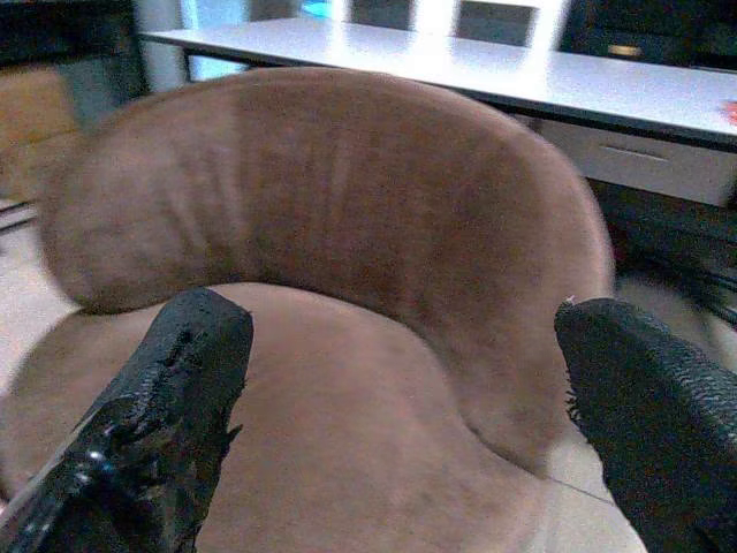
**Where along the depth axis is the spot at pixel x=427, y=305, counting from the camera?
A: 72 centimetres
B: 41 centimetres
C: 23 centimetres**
A

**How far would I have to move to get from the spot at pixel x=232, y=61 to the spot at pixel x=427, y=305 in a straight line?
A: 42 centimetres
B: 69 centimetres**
B

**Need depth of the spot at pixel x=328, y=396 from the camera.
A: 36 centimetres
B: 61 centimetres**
B

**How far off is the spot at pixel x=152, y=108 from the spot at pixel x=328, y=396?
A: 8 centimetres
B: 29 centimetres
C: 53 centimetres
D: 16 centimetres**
C

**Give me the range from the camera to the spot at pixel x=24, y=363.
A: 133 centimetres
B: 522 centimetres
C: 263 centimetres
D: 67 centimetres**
D

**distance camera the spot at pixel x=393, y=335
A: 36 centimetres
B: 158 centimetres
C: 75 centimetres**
C

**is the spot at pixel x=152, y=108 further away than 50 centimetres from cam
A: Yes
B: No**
A

